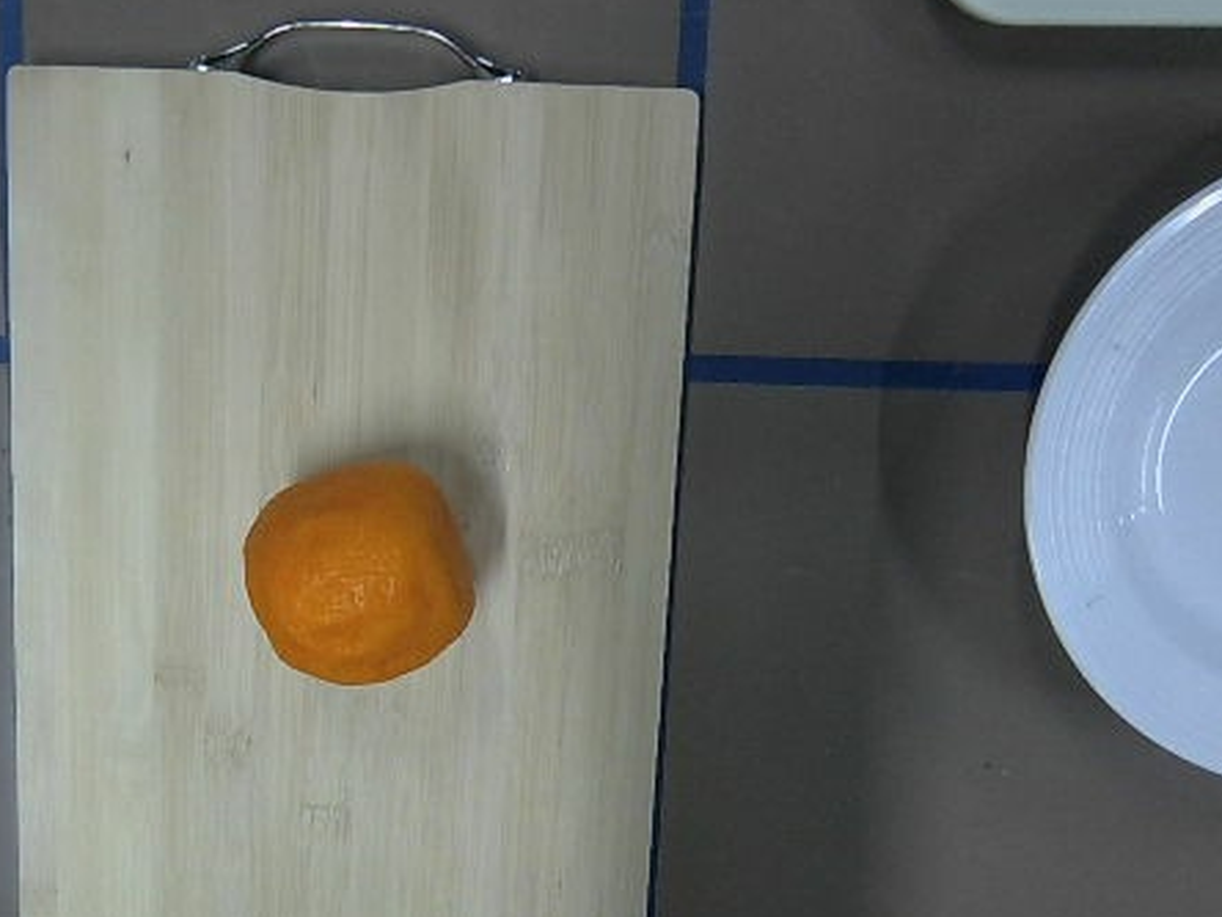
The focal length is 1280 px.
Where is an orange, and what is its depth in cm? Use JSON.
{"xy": [361, 571], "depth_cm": 40.3}
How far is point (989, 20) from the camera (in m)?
0.43
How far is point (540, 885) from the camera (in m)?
0.49
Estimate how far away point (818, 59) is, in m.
0.45
